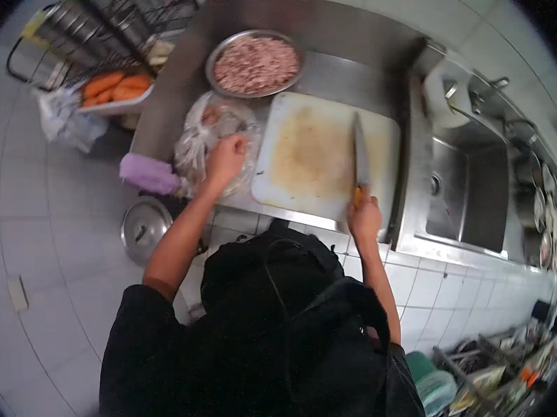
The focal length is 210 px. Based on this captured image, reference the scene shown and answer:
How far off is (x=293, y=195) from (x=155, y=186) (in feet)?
1.19

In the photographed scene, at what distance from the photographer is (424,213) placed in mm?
501

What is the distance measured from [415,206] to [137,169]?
0.70 metres

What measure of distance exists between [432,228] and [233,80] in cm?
93.7

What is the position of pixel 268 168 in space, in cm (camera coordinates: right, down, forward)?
(-2.8, -11.0, 57.7)

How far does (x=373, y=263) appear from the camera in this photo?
407mm

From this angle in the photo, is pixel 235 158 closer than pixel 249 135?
Yes

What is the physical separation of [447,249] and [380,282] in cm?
33.9

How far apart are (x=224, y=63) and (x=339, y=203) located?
1.797 ft

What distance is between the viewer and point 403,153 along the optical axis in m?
0.53

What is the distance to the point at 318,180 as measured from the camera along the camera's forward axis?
0.57m

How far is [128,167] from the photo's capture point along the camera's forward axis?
14.67 inches

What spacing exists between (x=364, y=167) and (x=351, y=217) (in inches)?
6.47

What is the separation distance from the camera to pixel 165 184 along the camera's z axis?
20.20 inches

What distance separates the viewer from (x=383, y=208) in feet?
1.82

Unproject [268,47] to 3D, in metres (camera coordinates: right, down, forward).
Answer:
(-0.021, -0.455, 0.476)

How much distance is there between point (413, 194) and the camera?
1.615 ft

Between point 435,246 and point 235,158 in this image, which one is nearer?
point 235,158

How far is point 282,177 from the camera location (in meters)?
0.58

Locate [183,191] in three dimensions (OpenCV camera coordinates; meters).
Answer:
(-0.296, -0.054, 0.621)
